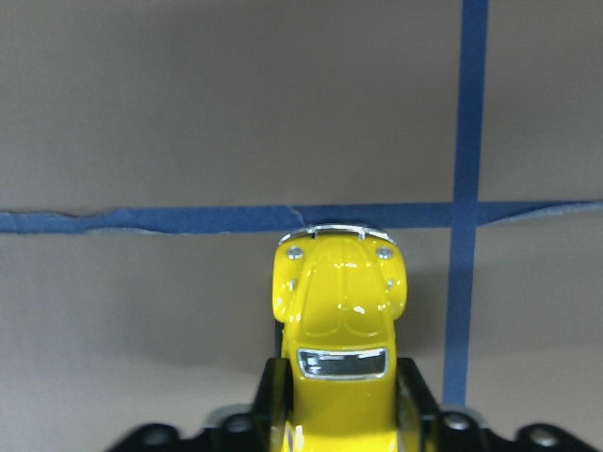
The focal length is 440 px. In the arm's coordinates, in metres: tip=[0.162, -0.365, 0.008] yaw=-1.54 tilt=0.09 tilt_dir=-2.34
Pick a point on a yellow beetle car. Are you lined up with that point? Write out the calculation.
Yellow beetle car: pixel (340, 273)
Where the gripper would land: (337, 383)
Offset right in the image ≈ 0.000 m
Offset up in the image ≈ 0.045 m
Image right, in the arm's axes = (cos(yaw), sin(yaw)) = (cos(-1.54), sin(-1.54)) = (0.031, -1.000)
Image up, in the arm's axes = (-sin(yaw), cos(yaw)) = (1.000, 0.031)
Move = offset right × image right + offset up × image up = 0.000 × (0.031, -1.000) + 0.045 × (1.000, 0.031) = (0.045, 0.001) m
New position = tip + move = (0.162, -0.365) + (0.045, 0.001) = (0.207, -0.364) m
Distance to move = √(0.045² + 0.001²) = 0.045 m
Lined up (within 0.02 m)? 0.045 ≥ 0.02, so no
